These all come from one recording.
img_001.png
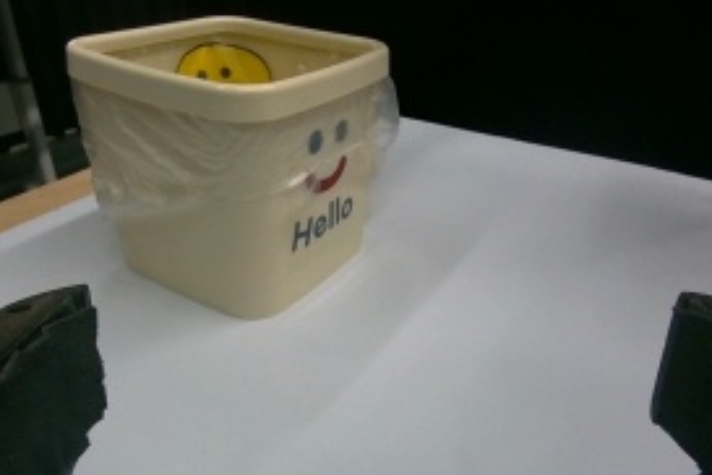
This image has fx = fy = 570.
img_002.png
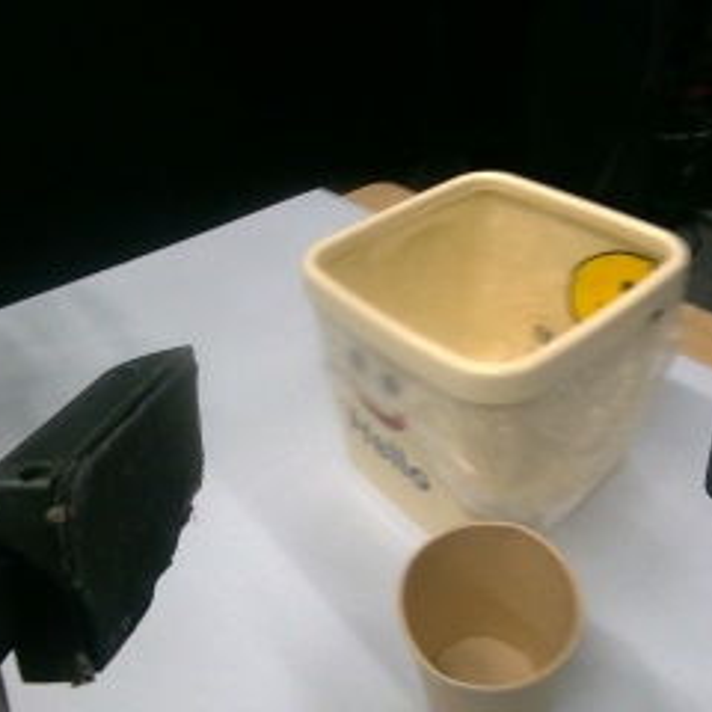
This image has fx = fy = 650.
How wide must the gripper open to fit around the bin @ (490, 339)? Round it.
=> It's about 7 in across.
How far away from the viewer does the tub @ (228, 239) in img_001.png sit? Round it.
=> Roughly 13 in.
